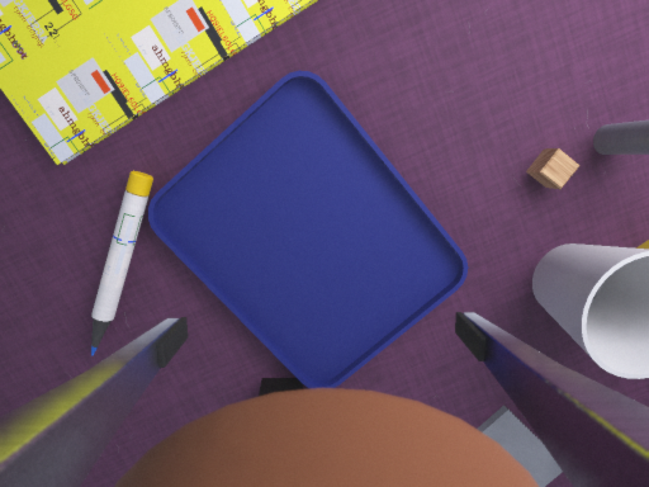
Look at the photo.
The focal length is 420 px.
Q1. What is the depth value of the spot at pixel (176, 216) (mm)? No need to be exact.
A1. 304 millimeters.

Q2. depth from camera for the cube located at (553, 168)
Report lengths in mm. No need to be exact.
A2. 292 millimeters.

Q3. How far from the marker located at (119, 254) is the tray located at (308, 232) (mm)? No need to be exact.
A3. 136 millimeters.

Q4. nearer the camera? the cup located at (610, 308) or the spot at pixel (28, 58)
A4. The spot at pixel (28, 58).

